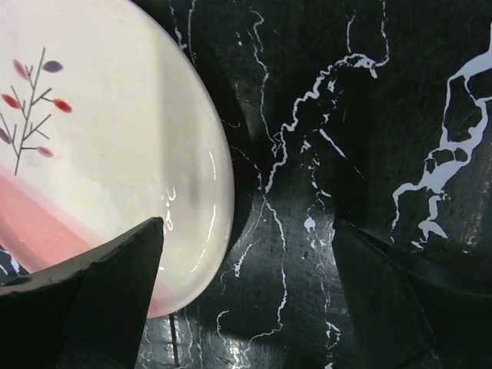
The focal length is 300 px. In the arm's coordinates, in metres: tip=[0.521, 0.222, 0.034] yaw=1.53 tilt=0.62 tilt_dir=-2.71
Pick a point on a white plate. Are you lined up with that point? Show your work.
White plate: pixel (135, 151)
Where the gripper would land if it went straight down: (256, 212)
Error right in the image: about -0.066 m
Error up in the image: about 0.032 m
Image right, in the arm's axes = (cos(yaw), sin(yaw)) = (cos(1.53), sin(1.53)) = (0.041, 0.999)
Image up, in the arm's axes = (-sin(yaw), cos(yaw)) = (-0.999, 0.041)
Move = error right * image right + error up * image up = -0.066 * (0.041, 0.999) + 0.032 * (-0.999, 0.041) = (-0.035, -0.065) m
Goal = tip + move = (0.521, 0.222) + (-0.035, -0.065) = (0.486, 0.157) m
Distance to move = sqrt((-0.035)^2 + (-0.065)^2) = 0.074 m
Lined up (within 0.02 m)? 0.074 >= 0.02, so no
